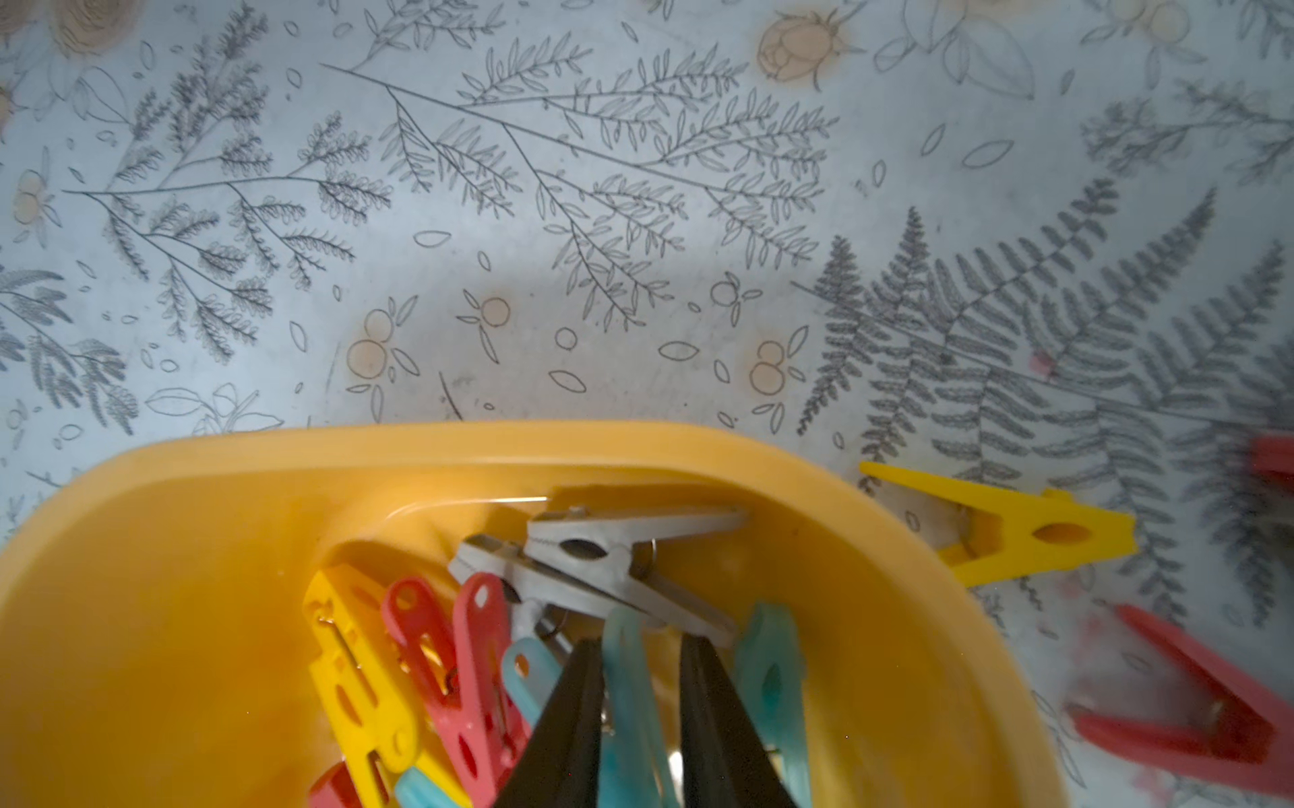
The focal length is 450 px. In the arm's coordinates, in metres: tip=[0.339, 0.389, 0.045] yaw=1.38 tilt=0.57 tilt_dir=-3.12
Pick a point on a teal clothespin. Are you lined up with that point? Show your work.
Teal clothespin: at (630, 672)
Spot straight below the gripper: (643, 662)
Gap right in the picture ≈ -0.003 m
Gap up in the picture ≈ -0.002 m
Picture right, in the arm's axes = (cos(yaw), sin(yaw)) = (cos(1.38), sin(1.38)) = (0.190, 0.982)
Picture up, in the arm's axes = (-sin(yaw), cos(yaw)) = (-0.982, 0.190)
Move = gap right × picture right + gap up × picture up = -0.003 × (0.190, 0.982) + (-0.002) × (-0.982, 0.190) = (0.001, -0.003) m
Goal = tip + move = (0.339, 0.389) + (0.001, -0.003) = (0.340, 0.386) m
Distance to move = √(0.001² + (-0.003)²) = 0.003 m
Lined up (within 0.02 m)? 0.003 < 0.02, so yes
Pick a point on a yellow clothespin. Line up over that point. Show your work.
Yellow clothespin: at (1015, 531)
Spot straight below the gripper: (643, 662)
Gap right in the picture ≈ 0.082 m
Gap up in the picture ≈ 0.025 m
Picture right, in the arm's axes = (cos(yaw), sin(yaw)) = (cos(1.38), sin(1.38)) = (0.190, 0.982)
Picture up, in the arm's axes = (-sin(yaw), cos(yaw)) = (-0.982, 0.190)
Move = gap right × picture right + gap up × picture up = 0.082 × (0.190, 0.982) + 0.025 × (-0.982, 0.190) = (-0.009, 0.085) m
Goal = tip + move = (0.339, 0.389) + (-0.009, 0.085) = (0.330, 0.474) m
Distance to move = √((-0.009)² + 0.085²) = 0.085 m
Already lined up (within 0.02 m)? 0.085 ≥ 0.02, so no
